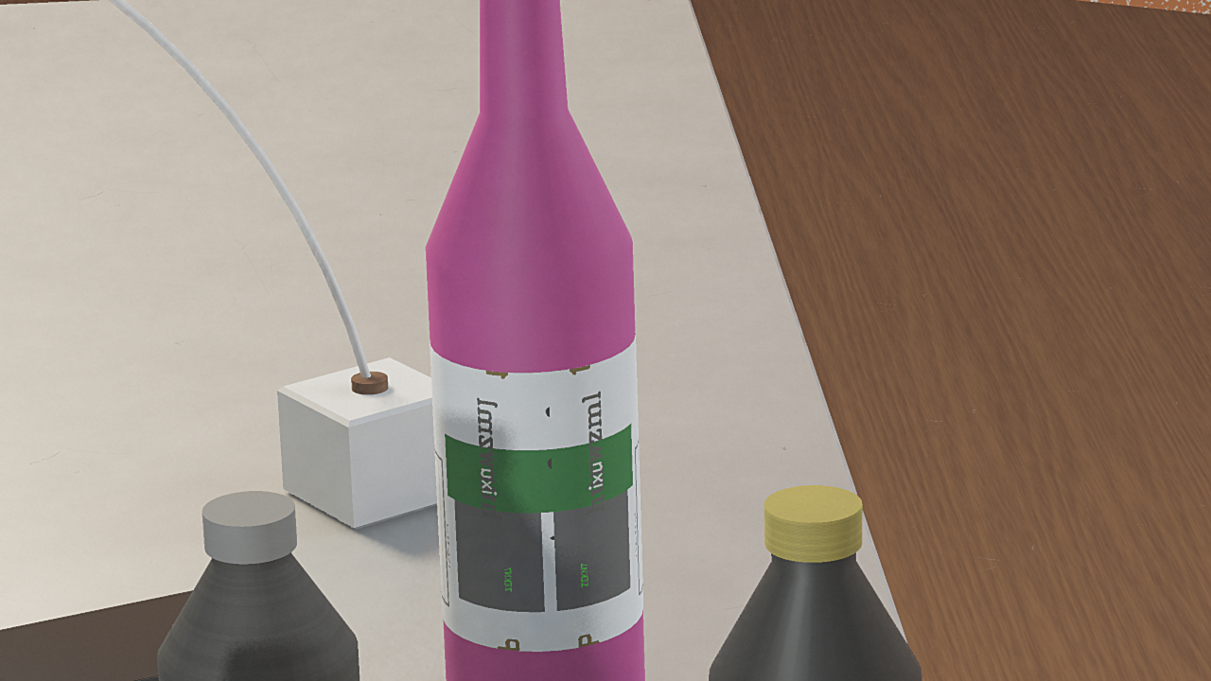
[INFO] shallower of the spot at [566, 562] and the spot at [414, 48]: spot at [566, 562]
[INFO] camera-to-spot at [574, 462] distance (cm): 144
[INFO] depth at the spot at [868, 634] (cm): 120
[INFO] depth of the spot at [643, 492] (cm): 171
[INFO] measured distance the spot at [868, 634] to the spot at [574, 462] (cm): 26
